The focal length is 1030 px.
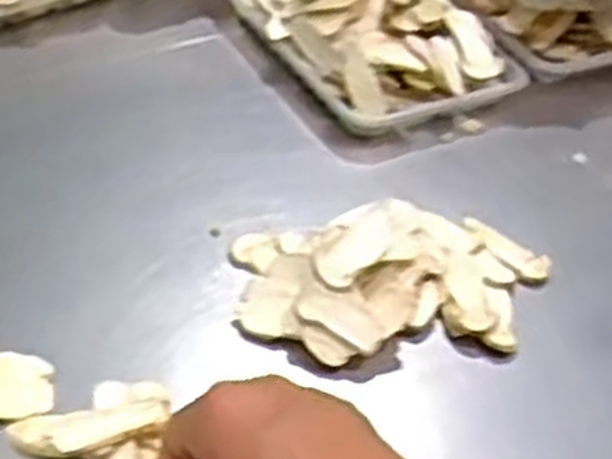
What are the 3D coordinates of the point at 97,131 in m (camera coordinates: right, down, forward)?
(-0.119, -0.056, 0.585)

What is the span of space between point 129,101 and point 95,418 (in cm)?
23.8

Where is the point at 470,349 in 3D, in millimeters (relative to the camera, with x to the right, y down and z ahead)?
(79, 58, 499)

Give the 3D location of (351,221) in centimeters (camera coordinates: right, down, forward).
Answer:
(2.2, -0.4, 51.1)

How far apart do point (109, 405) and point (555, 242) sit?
0.863 ft

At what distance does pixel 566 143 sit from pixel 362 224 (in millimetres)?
191

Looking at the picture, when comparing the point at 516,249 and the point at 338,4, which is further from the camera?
the point at 338,4

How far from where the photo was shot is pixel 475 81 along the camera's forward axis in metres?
0.640

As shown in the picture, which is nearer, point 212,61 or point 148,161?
point 148,161

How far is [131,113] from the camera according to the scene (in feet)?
1.966

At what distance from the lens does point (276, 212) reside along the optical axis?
1.809 feet

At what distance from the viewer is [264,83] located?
0.644 m

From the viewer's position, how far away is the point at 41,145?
57.1 cm

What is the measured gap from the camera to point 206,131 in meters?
0.606

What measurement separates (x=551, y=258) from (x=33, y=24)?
0.365 m

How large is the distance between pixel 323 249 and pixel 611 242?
171 millimetres

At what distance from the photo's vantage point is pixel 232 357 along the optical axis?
18.75 inches

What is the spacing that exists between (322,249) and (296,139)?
5.24 inches

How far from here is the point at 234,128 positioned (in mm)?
611

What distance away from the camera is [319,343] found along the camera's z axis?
474 mm
